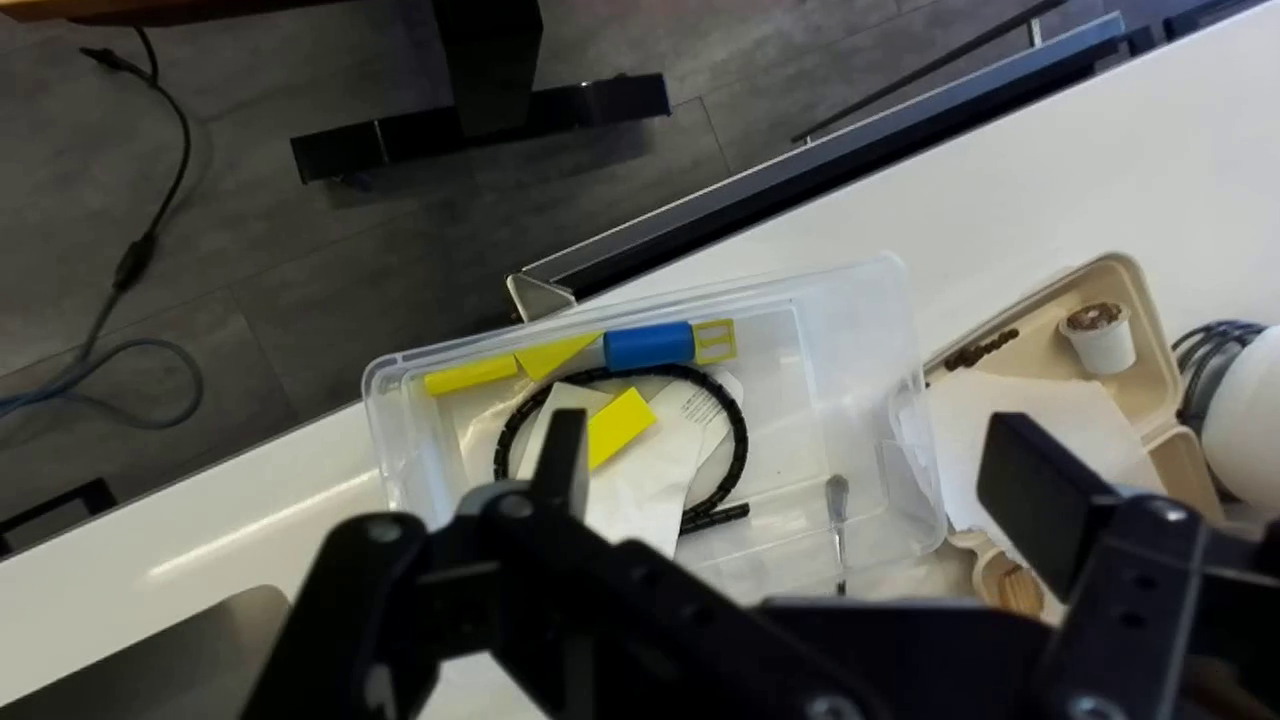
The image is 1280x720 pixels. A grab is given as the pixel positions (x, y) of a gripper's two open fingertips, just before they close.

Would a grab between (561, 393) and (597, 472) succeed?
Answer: No

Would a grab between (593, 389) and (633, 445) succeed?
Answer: Yes

